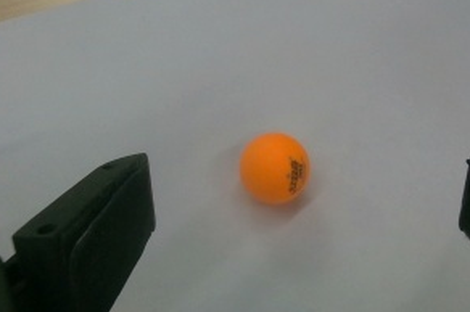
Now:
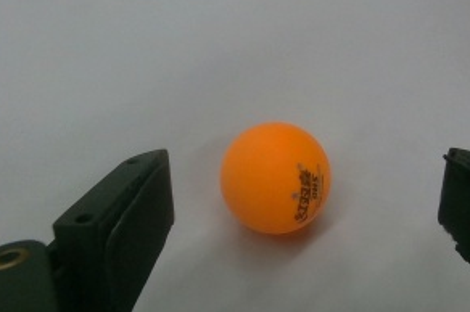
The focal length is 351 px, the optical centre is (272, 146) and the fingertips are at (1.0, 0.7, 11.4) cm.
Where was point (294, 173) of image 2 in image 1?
[287, 162]
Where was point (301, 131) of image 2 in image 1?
[288, 136]
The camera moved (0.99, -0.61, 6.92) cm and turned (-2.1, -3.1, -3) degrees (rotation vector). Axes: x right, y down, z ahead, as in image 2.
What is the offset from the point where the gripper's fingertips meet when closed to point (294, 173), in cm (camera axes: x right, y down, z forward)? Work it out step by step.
In image 1: (287, 162)
Lens distortion: small
Corrected for the turn = (287, 162) rotated by (2.1, 3.1, 3) degrees = (306, 150)
Shift in y = 150 - 173 = -23 px
Pixels from centre = 150 - 146 = 4 px
Depth = (focal length * move down - pixels from centre * move ahead) / shift = (351 * (-0.61) - 4 * 6.92) / (-23) = (-214.11 - 27.68) / (-23) = -241.79 / (-23) = 10.5 cm
Right of the camera = (x - centre x) * depth / focal length = (294 - 272) * 10.5 / 351 = 0.7 cm
Down from the camera = (y - centre y) * depth / focal length = (173 - 146) * 10.5 / 351 = 0.8 cm
From the fingertips = (right, down, depth) - fingertips = (0.7, 0.8, 10.5) - (1.0, 0.7, 11.4) = (-0.3, 0.1, -0.9) cm
Between the fingers? yes
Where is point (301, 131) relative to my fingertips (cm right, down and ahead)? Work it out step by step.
In image 1: (288, 136)
Lens distortion: small
Corrected for the turn = (288, 136) rotated by (2.1, 3.1, 3) degrees = (308, 124)
Shift in x = 308 - 301 = 7 px, too small to triangulate
Estimated depth ≈ 12.2 cm
Right of the camera = (x - centre x) * depth / focal length = (301 - 272) * 12.2 / 351 = 1.0 cm
Down from the camera = (y - centre y) * depth / focal length = (131 - 146) * 12.2 / 351 = -0.5 cm
From the fingertips = (right, down, depth) - fingertips = (1.0, -0.5, 12.2) - (1.0, 0.7, 11.4) = (0.0, -1.2, 0.8) cm
Between the fingers? maybe
